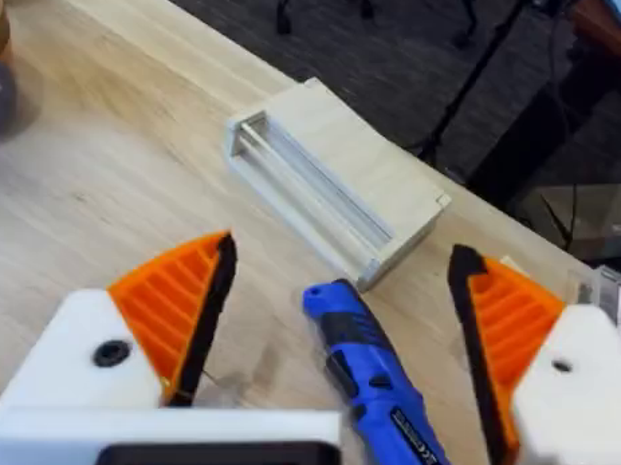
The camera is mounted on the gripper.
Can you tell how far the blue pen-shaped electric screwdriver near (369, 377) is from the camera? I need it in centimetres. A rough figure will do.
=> Depth: 35cm.
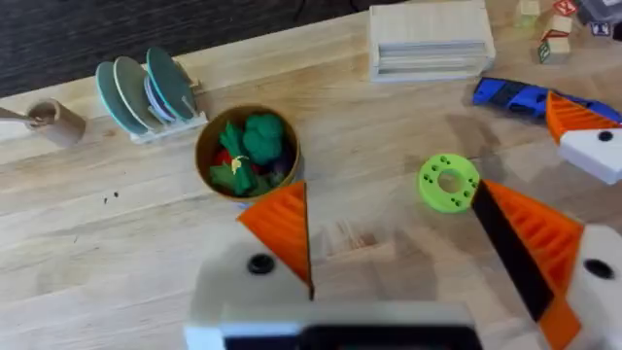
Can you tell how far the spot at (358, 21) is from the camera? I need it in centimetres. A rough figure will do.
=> Depth: 64cm.
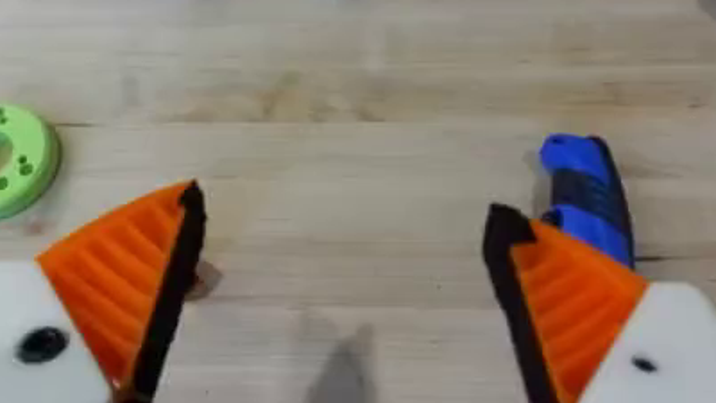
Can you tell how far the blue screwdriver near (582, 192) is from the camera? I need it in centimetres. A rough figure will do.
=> Depth: 41cm.
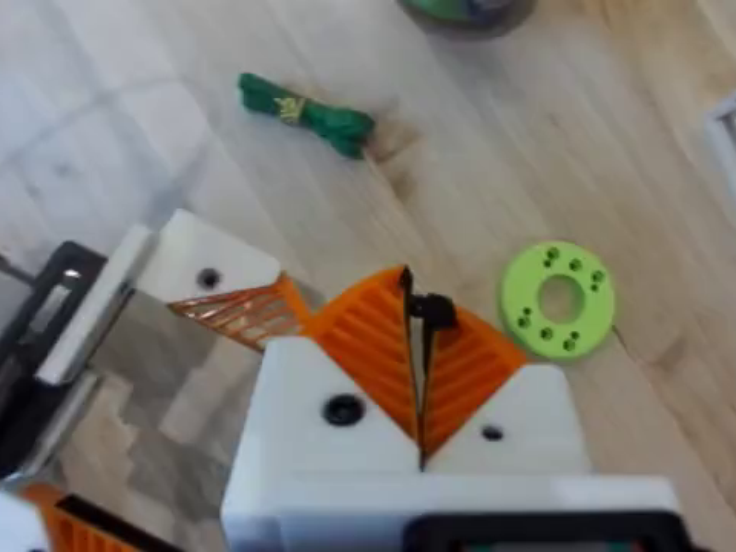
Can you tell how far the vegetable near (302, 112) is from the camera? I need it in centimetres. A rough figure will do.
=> Depth: 42cm.
